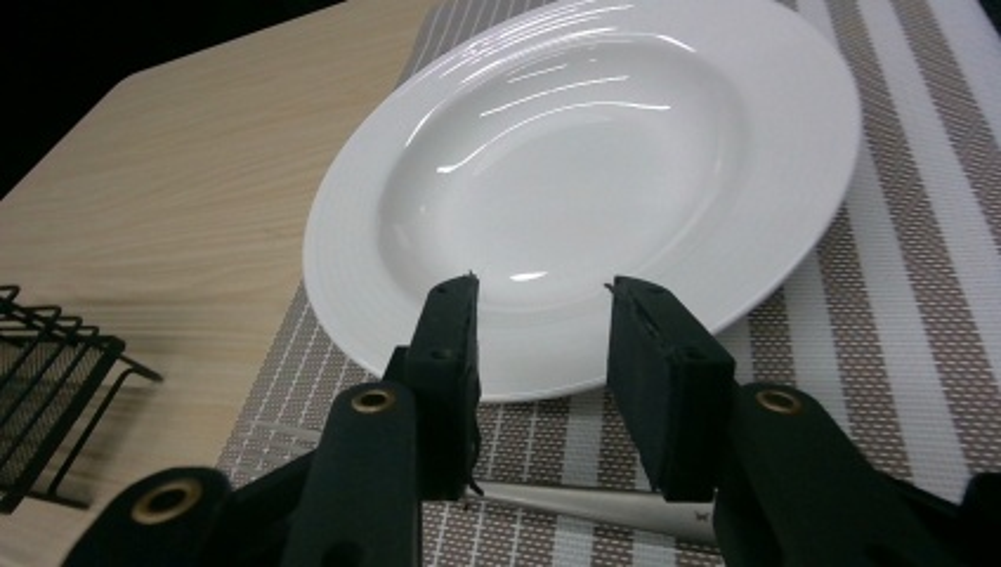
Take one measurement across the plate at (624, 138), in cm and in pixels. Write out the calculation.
Actual span ≈ 19.9 cm
Edge pixels: (318, 312), (845, 68)
Span in the image = sqrt((845 - 318)^2 + (312 - 68)^2) = 581 px
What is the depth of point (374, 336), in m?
0.179
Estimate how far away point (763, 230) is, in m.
0.146
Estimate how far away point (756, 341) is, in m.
0.161
